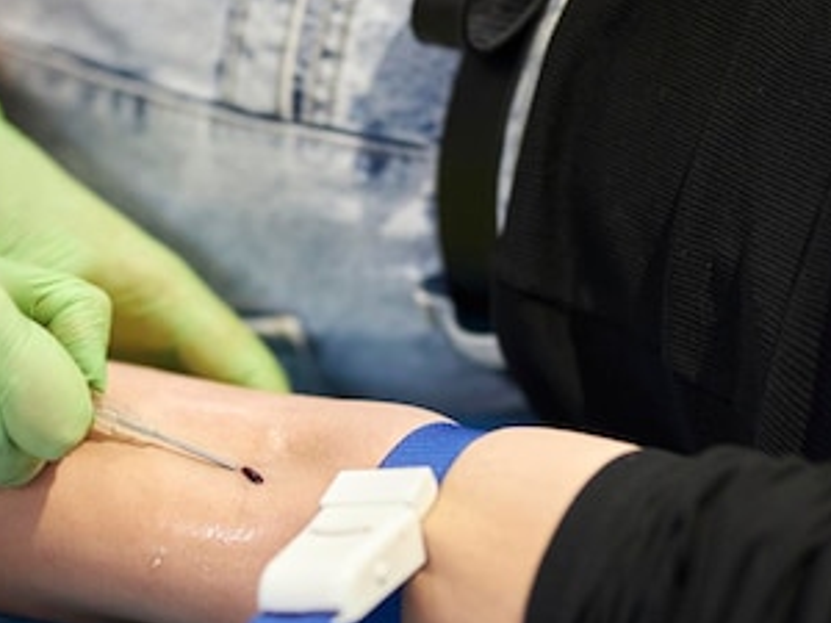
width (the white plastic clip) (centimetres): 2.8
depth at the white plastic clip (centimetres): 77.0
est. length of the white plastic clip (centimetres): 5.5
